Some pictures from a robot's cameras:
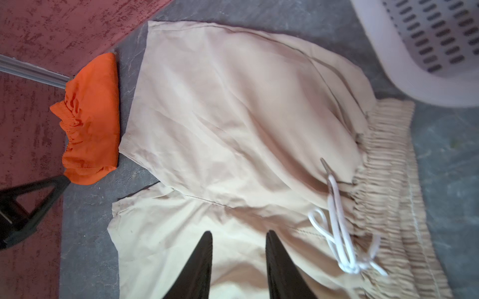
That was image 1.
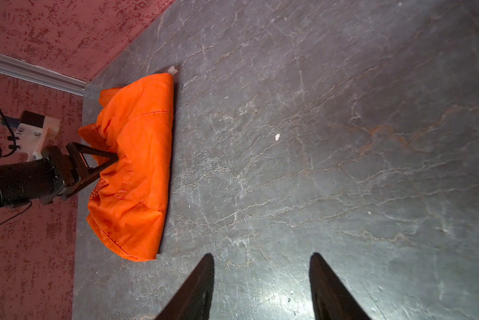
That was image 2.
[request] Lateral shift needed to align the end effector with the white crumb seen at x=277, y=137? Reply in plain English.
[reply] Relative to the jaws, the side-to-side position of the white crumb seen at x=277, y=137 is 0.9 in right.
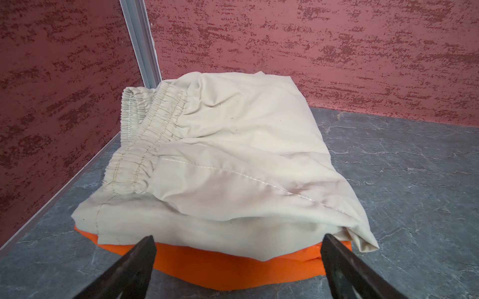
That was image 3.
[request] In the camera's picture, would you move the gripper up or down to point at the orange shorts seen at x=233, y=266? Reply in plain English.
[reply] Pointing the TCP at the orange shorts seen at x=233, y=266 means moving it in the image down.
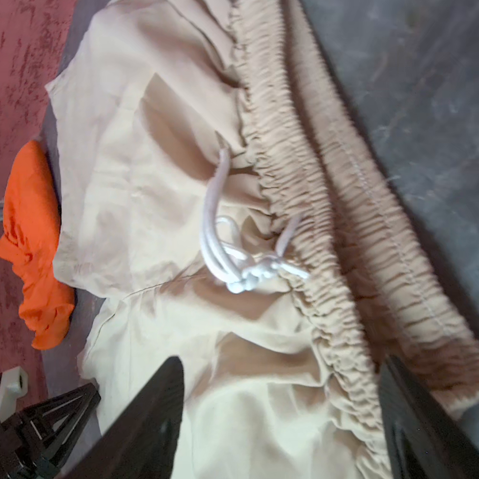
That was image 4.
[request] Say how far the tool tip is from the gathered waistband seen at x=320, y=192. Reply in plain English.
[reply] Straight-line range from the fingertips to the gathered waistband seen at x=320, y=192: 3.7 in.
